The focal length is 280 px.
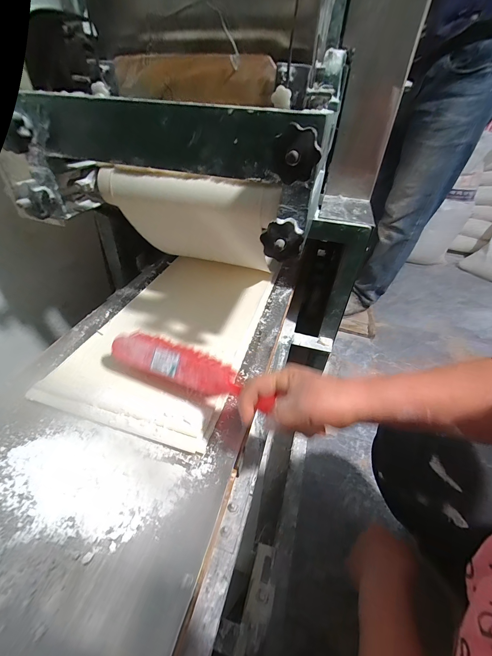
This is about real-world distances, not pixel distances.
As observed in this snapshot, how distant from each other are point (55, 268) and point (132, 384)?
531 mm

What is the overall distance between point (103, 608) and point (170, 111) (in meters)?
0.451

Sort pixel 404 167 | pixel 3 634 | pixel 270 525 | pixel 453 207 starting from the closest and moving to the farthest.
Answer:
1. pixel 3 634
2. pixel 270 525
3. pixel 404 167
4. pixel 453 207

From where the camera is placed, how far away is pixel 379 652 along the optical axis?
0.265m

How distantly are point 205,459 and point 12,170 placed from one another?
0.501 meters

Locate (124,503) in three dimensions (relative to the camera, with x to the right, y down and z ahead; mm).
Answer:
(-126, 182, 291)

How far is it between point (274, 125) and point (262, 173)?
4.7 centimetres

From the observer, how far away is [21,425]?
35.5cm

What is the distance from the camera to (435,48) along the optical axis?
67.3 cm

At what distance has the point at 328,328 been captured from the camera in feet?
2.086

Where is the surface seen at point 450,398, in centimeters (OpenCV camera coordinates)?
(19.9, 6.9, 27.4)

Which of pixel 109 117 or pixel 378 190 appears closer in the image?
pixel 109 117

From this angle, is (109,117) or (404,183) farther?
(404,183)

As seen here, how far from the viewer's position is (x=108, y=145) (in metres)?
0.349

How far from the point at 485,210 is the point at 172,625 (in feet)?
8.446

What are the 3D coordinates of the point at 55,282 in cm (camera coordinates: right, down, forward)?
(-51.0, -12.1, 74.9)

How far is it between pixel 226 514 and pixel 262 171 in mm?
407

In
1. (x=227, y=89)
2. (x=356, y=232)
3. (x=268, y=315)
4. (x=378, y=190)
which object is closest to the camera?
(x=227, y=89)

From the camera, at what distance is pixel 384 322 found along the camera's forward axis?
52.41 inches

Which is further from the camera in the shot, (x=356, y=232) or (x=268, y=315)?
(x=268, y=315)

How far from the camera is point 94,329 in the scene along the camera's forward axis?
0.502m

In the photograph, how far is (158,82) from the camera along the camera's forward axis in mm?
367

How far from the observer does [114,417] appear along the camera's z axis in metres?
0.357
